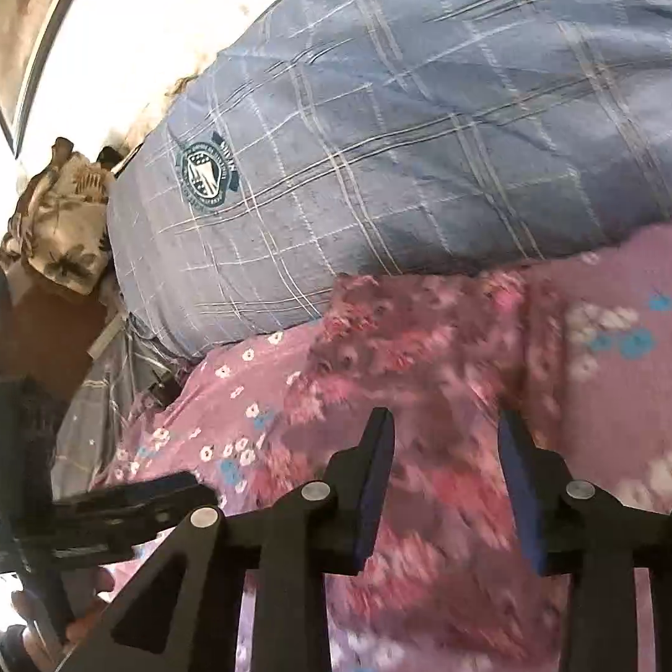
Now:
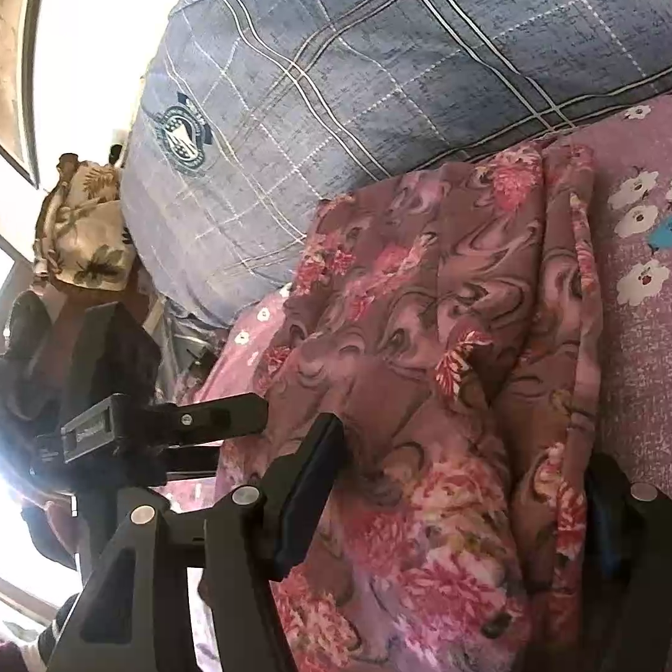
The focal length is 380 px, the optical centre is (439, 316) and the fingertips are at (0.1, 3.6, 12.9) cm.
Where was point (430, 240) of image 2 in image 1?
[453, 330]
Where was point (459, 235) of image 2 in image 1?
[472, 329]
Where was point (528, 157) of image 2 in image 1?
[518, 282]
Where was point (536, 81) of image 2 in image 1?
[526, 224]
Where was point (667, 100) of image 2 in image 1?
[611, 253]
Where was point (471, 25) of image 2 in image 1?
[492, 175]
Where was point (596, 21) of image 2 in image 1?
[578, 191]
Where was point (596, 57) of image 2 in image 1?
[572, 216]
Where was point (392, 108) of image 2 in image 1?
[416, 217]
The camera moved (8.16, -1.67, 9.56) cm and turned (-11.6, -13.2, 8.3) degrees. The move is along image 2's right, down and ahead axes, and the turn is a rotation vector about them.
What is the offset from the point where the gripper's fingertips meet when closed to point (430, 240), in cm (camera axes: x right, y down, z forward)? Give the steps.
Same point in image 1: (453, 330)
Lens distortion: small
With the camera's turn undone = (453, 330) rotated by (11.6, 13.2, -8.3) degrees = (540, 243)
Disparity in x = 540 − 430 = 110 px
Pixels from centre = 540 − 439 = 101 px
Depth = (focal length × move right − pixels from centre × move ahead) / disparity = (380 × 8.16 − 101 × 9.56) / 110 = (3100.8 − 965.56) / 110 = 2135.24 / 110 = 19.4 cm
Right of the camera = (x − centre x) × depth / focal length = (430 − 439) × 19.4 / 380 = -0.5 cm
Down from the camera = (y − centre y) × depth / focal length = (240 − 316) × 19.4 / 380 = -3.9 cm
Offset = (right, down, depth) − fingertips = (-0.5, -3.9, 19.4) − (0.1, 3.6, 12.9) = (-0.6, -7.5, 6.5) cm
Between the fingers? no
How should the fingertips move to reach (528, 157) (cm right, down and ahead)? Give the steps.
Same point in image 1: (518, 282)
Lens distortion: large, but it mostly cancels out here
With the camera's turn undone = (518, 282) rotated by (11.6, 13.2, -8.3) degrees = (609, 176)
Disparity in x = 609 − 528 = 81 px
Pixels from centre = 609 − 439 = 170 px
Depth = (focal length × move right − pixels from centre × move ahead) / disparity = (380 × 8.16 − 170 × 9.56) / 81 = (3100.8 − 1625.2) / 81 = 1475.6 / 81 = 18.2 cm
Right of the camera ≈ 4.6 cm
Down from the camera ≈ -8.3 cm
Offset = (right, down, depth) − fingertips = (4.6, -8.3, 18.2) − (0.1, 3.6, 12.9) = (4.5, -11.9, 5.3) cm
Between the fingers? no
